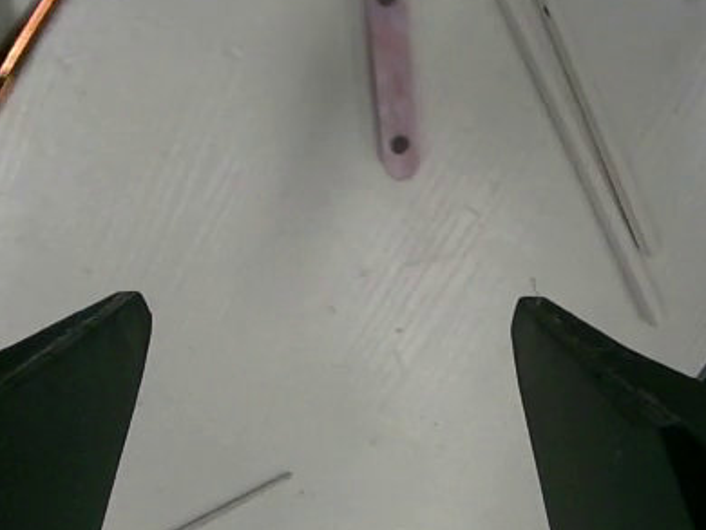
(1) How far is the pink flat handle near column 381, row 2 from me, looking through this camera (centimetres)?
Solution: 21.1 centimetres
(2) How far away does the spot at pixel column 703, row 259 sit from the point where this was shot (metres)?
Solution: 0.261 metres
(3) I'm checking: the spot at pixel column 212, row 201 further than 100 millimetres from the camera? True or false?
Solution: true
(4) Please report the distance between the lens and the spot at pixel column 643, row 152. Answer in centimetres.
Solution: 24.1 centimetres
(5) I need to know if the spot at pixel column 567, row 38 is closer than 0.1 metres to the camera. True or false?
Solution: false
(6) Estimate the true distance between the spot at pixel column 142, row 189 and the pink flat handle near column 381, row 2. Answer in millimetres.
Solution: 95 millimetres
